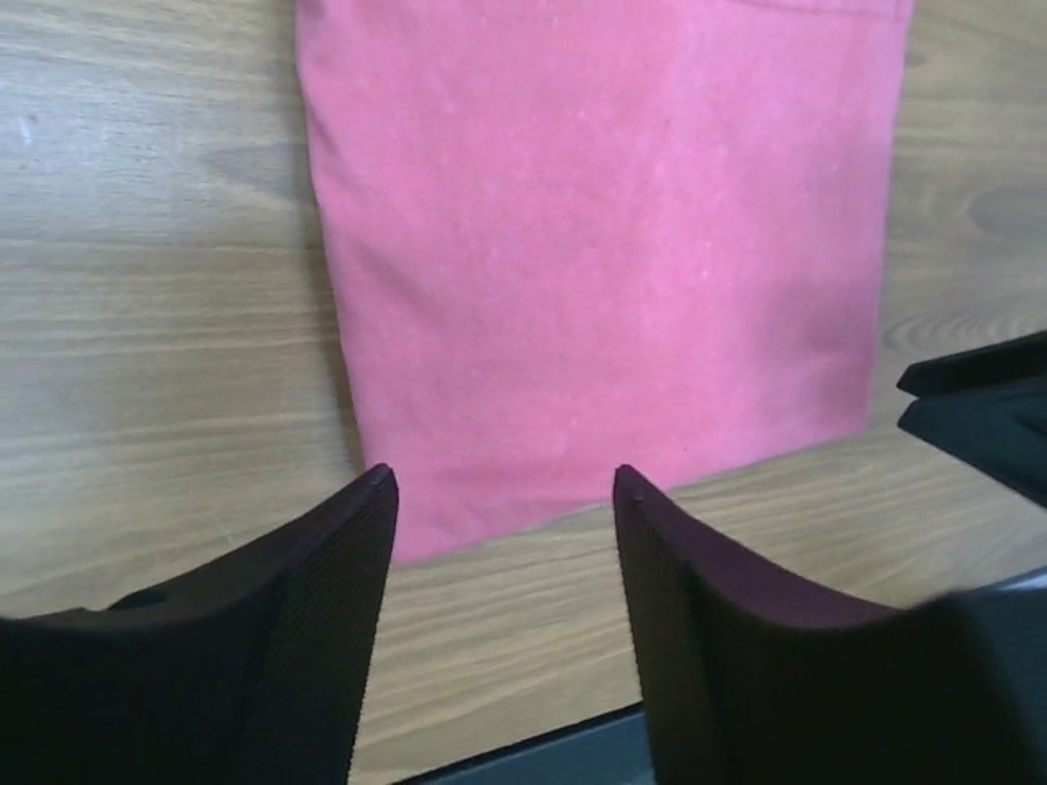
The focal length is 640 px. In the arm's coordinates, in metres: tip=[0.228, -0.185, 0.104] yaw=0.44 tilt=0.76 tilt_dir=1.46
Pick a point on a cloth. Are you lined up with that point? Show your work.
Cloth: pixel (601, 211)
Spot straight below the gripper: (395, 397)
Error right in the image ≈ 0.083 m
Error up in the image ≈ 0.065 m
Image right, in the arm's axes = (cos(yaw), sin(yaw)) = (cos(0.44), sin(0.44)) = (0.905, 0.426)
Image up, in the arm's axes = (-sin(yaw), cos(yaw)) = (-0.426, 0.905)
Move = error right × image right + error up × image up = 0.083 × (0.905, 0.426) + 0.065 × (-0.426, 0.905) = (0.047, 0.094) m
New position = tip + move = (0.228, -0.185) + (0.047, 0.094) = (0.275, -0.091) m
Length of the move = √(0.047² + 0.094²) = 0.105 m
Lined up (within 0.02 m)? 0.105 ≥ 0.02, so no
